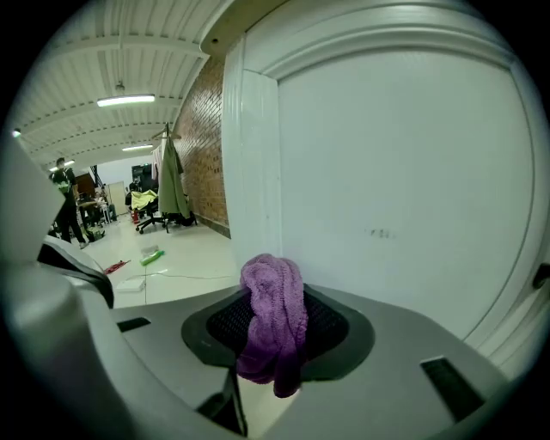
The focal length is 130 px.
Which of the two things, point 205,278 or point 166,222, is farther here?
point 166,222

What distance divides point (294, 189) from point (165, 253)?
53.97 inches

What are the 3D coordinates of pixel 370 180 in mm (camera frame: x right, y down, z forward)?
(53, -24, 64)

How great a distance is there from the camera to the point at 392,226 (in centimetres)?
6.1

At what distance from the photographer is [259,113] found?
100 mm

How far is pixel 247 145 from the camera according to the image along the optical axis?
11.9cm

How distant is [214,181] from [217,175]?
11.0 centimetres

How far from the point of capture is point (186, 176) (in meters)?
2.03

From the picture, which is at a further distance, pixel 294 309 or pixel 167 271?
pixel 167 271

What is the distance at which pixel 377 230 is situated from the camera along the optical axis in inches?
2.64

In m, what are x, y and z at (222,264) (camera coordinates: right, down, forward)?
(-0.390, 0.294, 0.840)

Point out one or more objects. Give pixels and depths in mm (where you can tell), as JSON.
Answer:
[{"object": "cloth", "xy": [276, 320], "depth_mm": 74}, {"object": "flat cabinet door panel", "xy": [404, 189]}]

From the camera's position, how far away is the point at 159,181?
4.135ft

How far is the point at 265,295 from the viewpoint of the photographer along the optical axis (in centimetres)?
8.2

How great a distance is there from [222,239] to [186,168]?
64.54 inches

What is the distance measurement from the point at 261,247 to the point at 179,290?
2.529ft

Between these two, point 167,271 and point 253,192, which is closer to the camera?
point 253,192

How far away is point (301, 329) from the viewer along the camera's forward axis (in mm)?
71
